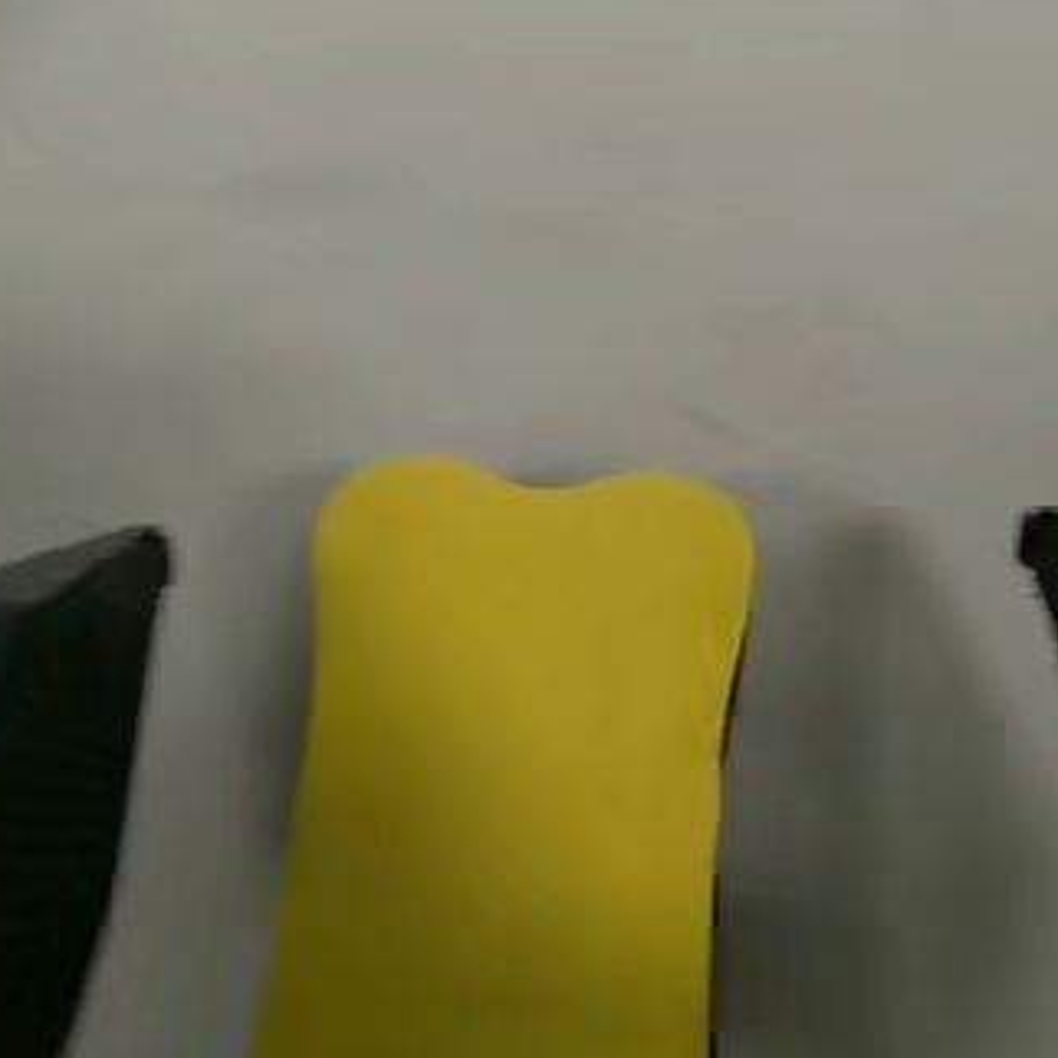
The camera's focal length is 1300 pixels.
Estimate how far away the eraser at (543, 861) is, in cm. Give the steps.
Physical size ≈ 3.0 cm
Edge pixels: (291, 846), (717, 872)
Size in pixels = sqrt((717 - 291)^2 + (872 - 846)^2) = 427 px
Depth = focal length * physical size / size in pixels = 1300 * 3.0 / 427 = 9.1 cm
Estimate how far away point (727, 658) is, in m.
0.101
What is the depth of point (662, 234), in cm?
13.2
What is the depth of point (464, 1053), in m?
0.084
